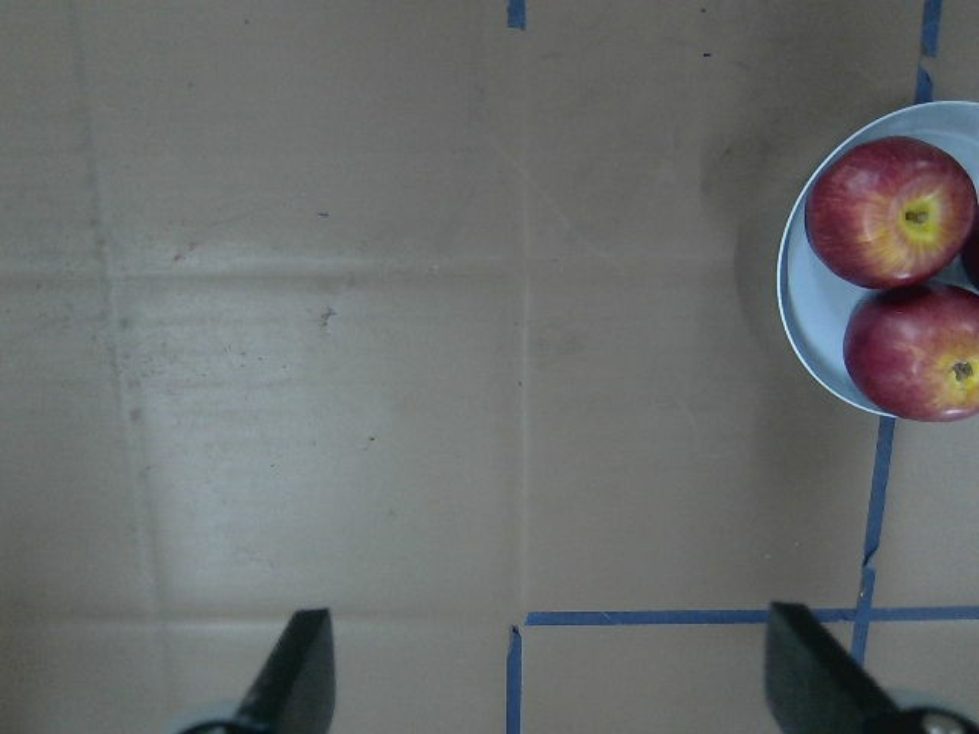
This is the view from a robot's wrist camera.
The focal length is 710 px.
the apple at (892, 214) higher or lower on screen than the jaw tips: Higher
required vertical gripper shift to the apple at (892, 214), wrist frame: Up: 11 centimetres
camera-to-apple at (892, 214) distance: 35 centimetres
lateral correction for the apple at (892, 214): Right
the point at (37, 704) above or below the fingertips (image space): Below
